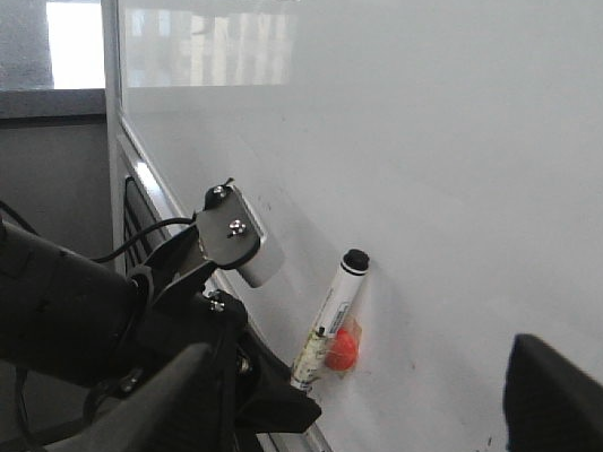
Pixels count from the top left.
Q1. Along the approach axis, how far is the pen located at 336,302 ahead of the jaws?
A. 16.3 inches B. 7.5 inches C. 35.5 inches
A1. B

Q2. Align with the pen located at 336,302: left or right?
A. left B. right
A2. A

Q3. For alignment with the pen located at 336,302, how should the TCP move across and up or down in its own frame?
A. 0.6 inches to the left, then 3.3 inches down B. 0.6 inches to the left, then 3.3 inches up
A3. A

